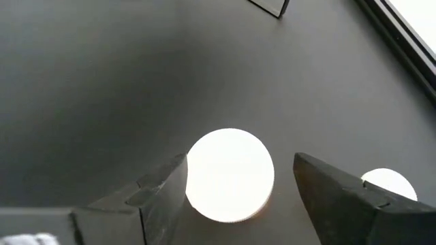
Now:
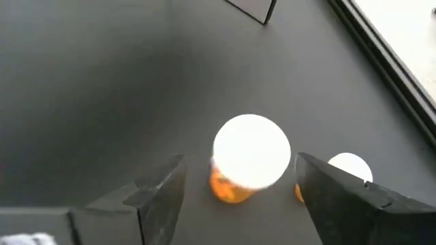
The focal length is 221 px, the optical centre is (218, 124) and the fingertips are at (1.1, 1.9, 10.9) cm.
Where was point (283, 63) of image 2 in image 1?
[299, 61]
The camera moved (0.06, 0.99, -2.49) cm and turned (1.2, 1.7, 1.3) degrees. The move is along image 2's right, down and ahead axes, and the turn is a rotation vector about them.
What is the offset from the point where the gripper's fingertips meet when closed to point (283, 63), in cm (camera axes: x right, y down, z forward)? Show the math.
Same point in image 1: (299, 61)
Lens distortion: small
With the camera's turn undone = (299, 61) rotated by (-1.2, -1.7, -1.3) degrees = (290, 65)
Parallax in x = 290 - 283 = 7 px, too small to triangulate
Depth by eye ~ 25.6 cm
Right of the camera = (x - centre x) * depth / focal length = (283 - 218) * 25.6 / 221 = 7.5 cm
Down from the camera = (y - centre y) * depth / focal length = (63 - 124) * 25.6 / 221 = -7.1 cm
Offset = (right, down, depth) - fingertips = (7.5, -7.1, 25.6) - (1.1, 1.9, 10.9) = (6.4, -9.0, 14.7) cm
Between the fingers? no
